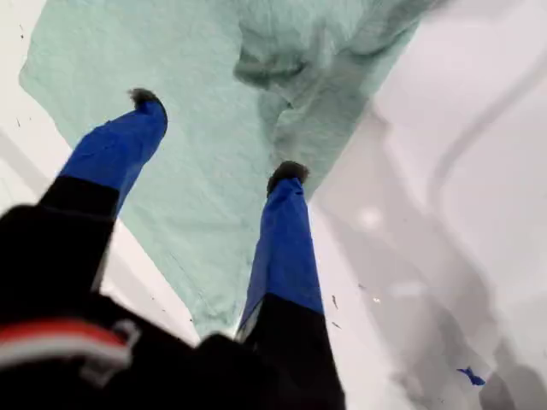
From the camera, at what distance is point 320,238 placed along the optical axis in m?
0.251

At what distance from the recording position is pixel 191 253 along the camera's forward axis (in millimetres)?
313

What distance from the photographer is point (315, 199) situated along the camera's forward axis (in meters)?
0.241

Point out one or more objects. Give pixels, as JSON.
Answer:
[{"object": "tshirt", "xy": [206, 69]}]
